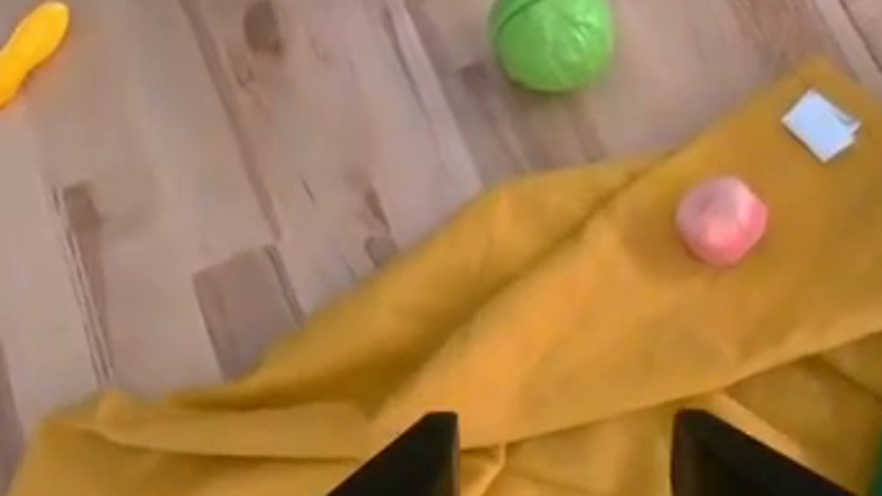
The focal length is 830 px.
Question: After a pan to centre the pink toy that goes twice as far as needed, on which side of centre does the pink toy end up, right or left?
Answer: left

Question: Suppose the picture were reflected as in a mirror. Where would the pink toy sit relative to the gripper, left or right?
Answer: left

